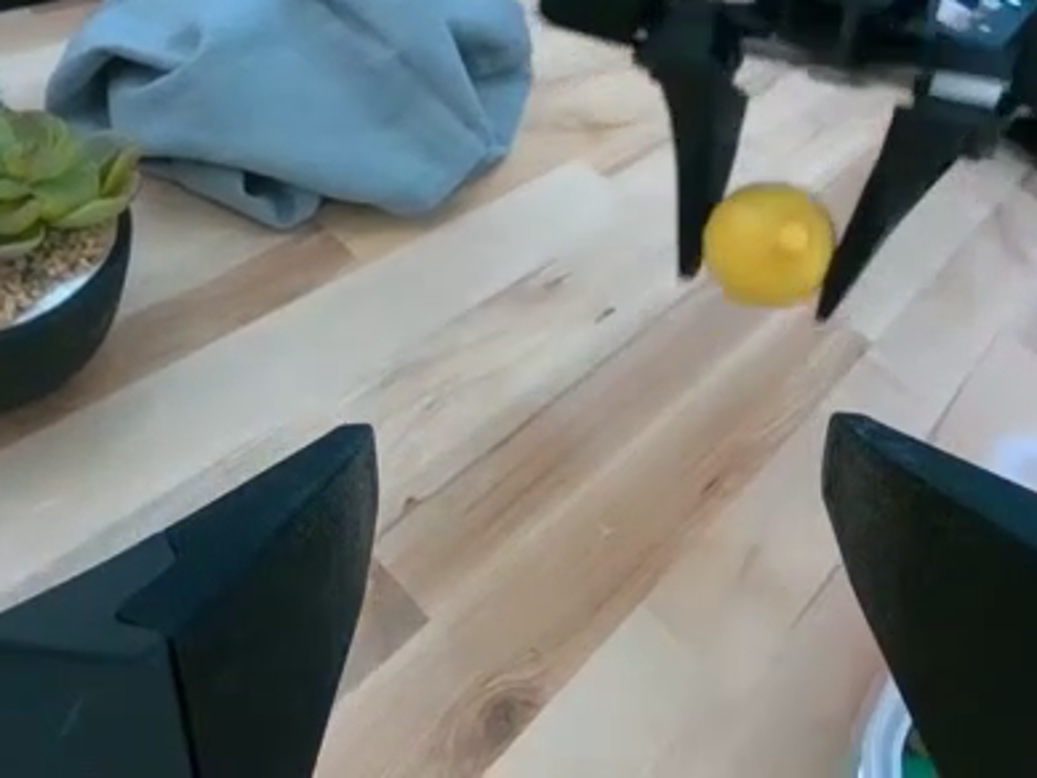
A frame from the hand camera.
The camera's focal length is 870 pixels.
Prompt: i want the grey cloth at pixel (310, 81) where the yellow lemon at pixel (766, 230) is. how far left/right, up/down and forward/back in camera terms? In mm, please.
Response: right: 168, down: 71, back: 87

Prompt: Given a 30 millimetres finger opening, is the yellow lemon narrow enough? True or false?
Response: false

